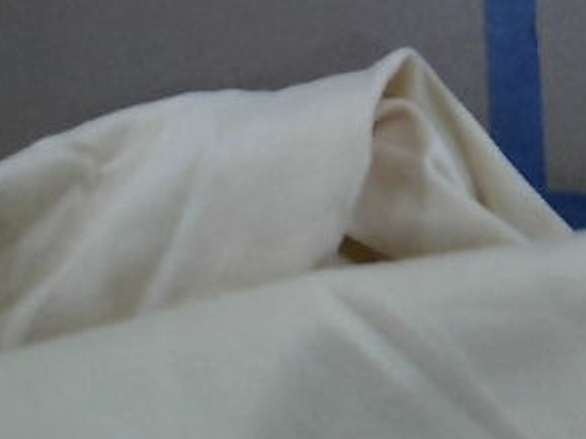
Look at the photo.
Operator: Depth of the spot at pixel (85, 260) from the viewer? A rough figure will do.
Robot: Roughly 16 cm.
Operator: Given 10 cm, is the spot at pixel (530, 101) nearer the camera than that?
Robot: no
Operator: What's the depth to the spot at pixel (468, 305)? A rough figure will do.
Robot: 16 cm, roughly.
